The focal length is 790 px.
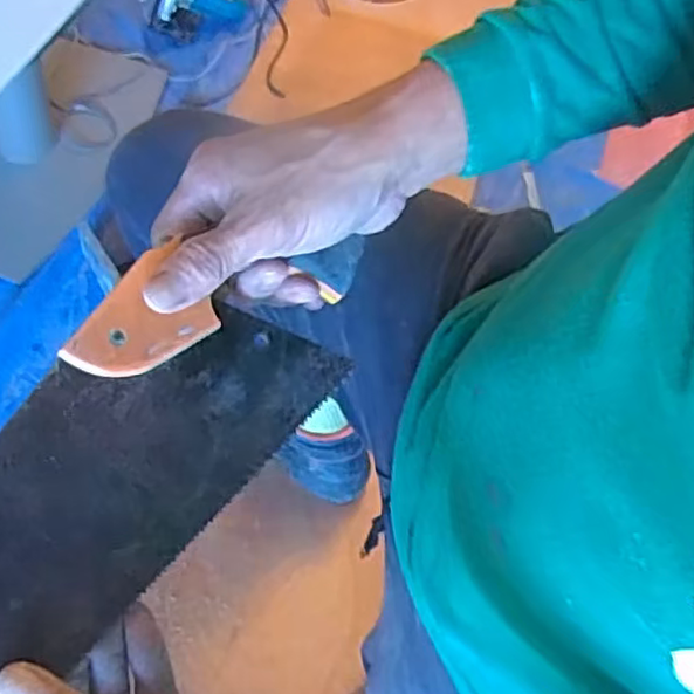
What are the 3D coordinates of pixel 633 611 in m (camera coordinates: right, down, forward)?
(0.097, 0.091, 0.309)

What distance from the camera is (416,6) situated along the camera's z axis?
2178 millimetres

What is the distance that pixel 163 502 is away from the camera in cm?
34.3

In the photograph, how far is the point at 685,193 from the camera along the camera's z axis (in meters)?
0.306

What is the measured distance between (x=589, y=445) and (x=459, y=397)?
11.5cm

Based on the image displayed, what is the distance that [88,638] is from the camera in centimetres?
31.3

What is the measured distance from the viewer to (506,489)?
0.370 metres

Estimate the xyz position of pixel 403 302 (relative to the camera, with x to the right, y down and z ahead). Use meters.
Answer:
(0.037, -0.035, 0.595)

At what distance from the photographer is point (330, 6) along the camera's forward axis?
6.807 feet

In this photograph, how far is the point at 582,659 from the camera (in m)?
0.367

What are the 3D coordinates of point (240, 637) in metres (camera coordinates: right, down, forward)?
(-0.121, 0.311, 0.874)

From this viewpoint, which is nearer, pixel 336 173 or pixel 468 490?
pixel 336 173

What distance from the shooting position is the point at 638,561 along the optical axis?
29.9 centimetres

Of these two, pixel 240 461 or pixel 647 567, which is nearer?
pixel 647 567

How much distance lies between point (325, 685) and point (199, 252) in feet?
2.119

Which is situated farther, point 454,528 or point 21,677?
point 454,528

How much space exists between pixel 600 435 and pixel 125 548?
192 millimetres

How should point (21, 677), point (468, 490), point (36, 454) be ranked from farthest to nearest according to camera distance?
1. point (468, 490)
2. point (36, 454)
3. point (21, 677)

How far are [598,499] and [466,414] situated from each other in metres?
0.105

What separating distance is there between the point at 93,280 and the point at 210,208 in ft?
4.254

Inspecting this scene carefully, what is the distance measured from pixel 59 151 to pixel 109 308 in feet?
5.116

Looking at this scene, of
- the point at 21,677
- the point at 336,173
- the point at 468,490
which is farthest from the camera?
the point at 468,490

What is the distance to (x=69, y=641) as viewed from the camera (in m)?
0.309
